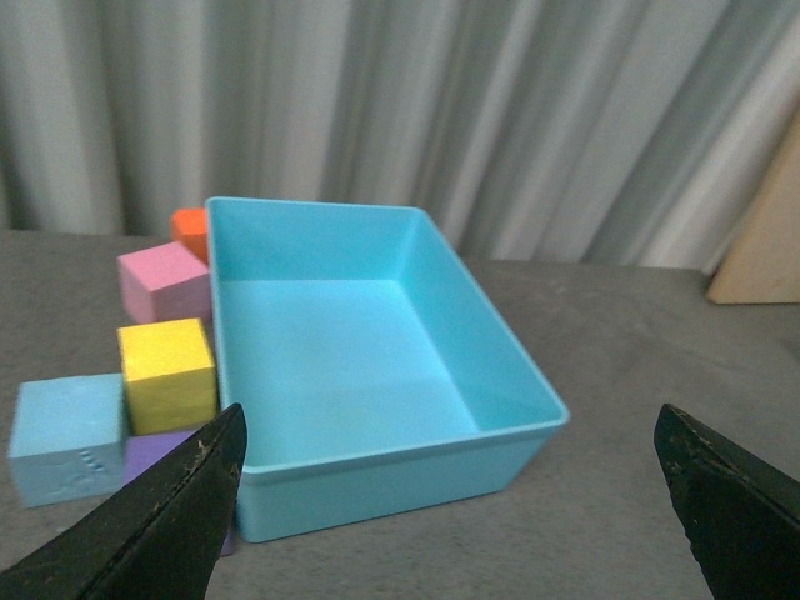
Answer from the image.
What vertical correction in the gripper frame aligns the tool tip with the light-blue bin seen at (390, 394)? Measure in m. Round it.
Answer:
0.25 metres down.
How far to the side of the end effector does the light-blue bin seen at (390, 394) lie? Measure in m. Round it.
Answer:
0.02 metres left.
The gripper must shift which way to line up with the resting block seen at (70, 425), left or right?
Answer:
Left.
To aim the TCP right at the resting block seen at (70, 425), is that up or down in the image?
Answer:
Down.
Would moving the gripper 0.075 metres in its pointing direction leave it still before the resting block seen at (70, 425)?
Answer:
Yes.
